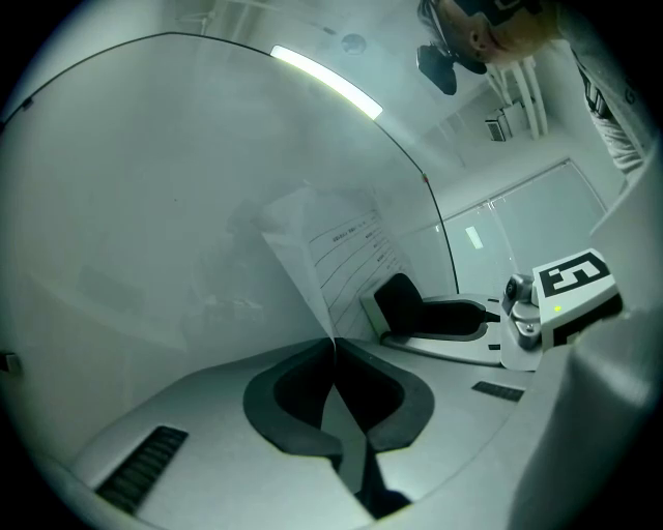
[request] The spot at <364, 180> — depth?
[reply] Looks like 0.229 meters.
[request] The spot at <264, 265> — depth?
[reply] Looks like 0.111 meters.
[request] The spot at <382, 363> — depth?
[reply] Looks like 0.068 meters.
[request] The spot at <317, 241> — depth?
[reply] Looks like 0.146 meters.
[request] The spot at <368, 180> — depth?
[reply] Looks like 0.238 meters.
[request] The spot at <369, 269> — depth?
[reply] Looks like 0.171 meters.
